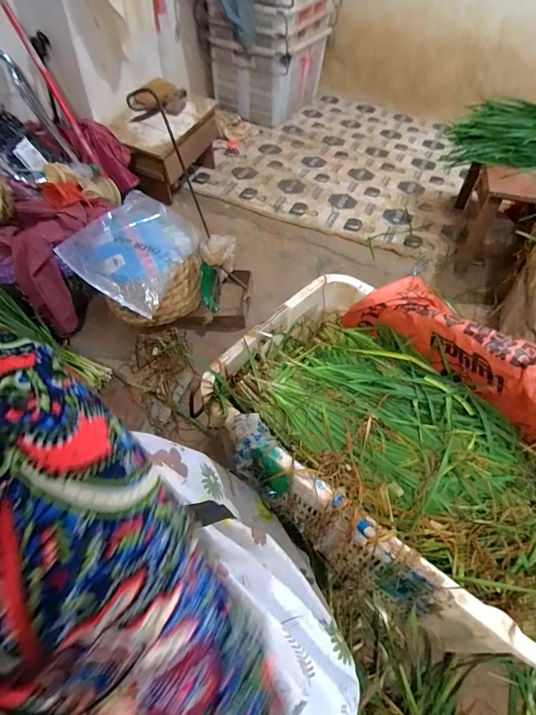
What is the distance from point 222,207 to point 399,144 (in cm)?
125.4

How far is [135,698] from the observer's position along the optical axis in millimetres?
164

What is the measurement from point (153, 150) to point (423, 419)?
1.444 metres

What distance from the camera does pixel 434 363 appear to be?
91.2 centimetres

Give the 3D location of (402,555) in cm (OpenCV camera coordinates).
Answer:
(18.6, 27.6, 56.2)

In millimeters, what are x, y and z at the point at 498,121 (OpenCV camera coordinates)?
(815, -831, 1425)

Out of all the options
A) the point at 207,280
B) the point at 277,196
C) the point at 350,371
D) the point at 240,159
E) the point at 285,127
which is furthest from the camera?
the point at 285,127

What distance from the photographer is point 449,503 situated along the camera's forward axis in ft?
2.340

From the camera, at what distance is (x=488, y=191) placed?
1287 millimetres

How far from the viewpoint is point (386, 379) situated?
2.854 ft

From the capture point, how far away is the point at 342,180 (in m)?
1.972

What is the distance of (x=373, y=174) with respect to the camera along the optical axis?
2016mm

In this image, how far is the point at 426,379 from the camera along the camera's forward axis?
86.3cm

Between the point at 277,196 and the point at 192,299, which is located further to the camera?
the point at 277,196

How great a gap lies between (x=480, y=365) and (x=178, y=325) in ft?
2.890

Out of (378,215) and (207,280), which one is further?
(378,215)

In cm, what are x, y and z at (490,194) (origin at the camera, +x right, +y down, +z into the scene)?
(71.1, -52.1, 129.3)

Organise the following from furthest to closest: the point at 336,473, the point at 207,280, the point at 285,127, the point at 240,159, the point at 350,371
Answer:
the point at 285,127 > the point at 240,159 > the point at 207,280 > the point at 350,371 > the point at 336,473

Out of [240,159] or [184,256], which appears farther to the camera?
[240,159]

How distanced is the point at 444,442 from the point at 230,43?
102.08 inches

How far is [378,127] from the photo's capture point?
252.5 centimetres

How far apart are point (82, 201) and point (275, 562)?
1.123m

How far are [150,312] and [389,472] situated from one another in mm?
784
